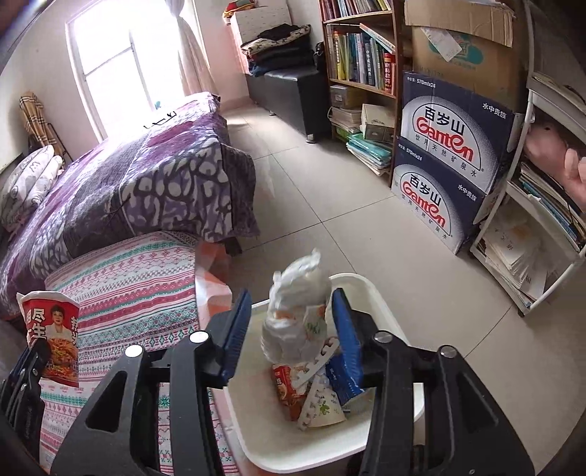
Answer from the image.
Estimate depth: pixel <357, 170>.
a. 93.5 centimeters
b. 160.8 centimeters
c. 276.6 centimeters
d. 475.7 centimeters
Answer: a
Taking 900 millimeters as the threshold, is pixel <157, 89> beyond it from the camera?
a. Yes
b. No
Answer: a
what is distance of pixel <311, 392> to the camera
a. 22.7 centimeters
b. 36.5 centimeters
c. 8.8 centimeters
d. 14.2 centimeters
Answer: b
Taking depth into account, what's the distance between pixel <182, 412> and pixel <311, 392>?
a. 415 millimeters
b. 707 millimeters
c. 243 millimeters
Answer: a
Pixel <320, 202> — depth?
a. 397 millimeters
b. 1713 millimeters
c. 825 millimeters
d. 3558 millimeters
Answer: c
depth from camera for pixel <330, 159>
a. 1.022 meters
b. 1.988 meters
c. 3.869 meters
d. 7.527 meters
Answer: a
